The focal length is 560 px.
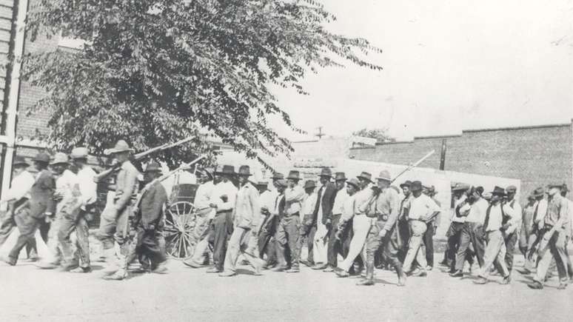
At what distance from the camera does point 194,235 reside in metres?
9.98

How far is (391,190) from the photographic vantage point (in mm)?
9102

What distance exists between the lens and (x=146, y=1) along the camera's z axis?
11062 millimetres

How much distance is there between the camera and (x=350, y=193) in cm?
1029

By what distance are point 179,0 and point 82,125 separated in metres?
3.29

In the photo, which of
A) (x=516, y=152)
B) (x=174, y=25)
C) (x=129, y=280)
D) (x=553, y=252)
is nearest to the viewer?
(x=129, y=280)

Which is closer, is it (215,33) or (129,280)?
(129,280)

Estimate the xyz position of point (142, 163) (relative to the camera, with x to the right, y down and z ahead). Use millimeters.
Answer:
(-3101, 64, 12031)

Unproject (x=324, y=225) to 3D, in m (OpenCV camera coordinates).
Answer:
(0.79, 1.34, 11.59)

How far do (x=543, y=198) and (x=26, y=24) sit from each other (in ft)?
38.6

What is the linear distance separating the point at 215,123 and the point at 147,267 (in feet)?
14.1

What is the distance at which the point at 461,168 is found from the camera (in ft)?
125

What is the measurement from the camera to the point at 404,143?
42625 mm

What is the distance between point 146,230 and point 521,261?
10.2 meters

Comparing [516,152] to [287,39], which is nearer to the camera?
[287,39]

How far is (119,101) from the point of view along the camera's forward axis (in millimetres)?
11289

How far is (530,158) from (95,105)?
1163 inches

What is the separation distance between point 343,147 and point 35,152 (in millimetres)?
26464

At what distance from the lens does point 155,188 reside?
27.7 feet

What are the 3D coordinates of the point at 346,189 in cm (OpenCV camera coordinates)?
(117, 54, 1081)

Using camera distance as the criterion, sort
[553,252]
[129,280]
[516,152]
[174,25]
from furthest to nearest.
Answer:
1. [516,152]
2. [174,25]
3. [553,252]
4. [129,280]

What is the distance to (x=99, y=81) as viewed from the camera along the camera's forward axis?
1080 cm
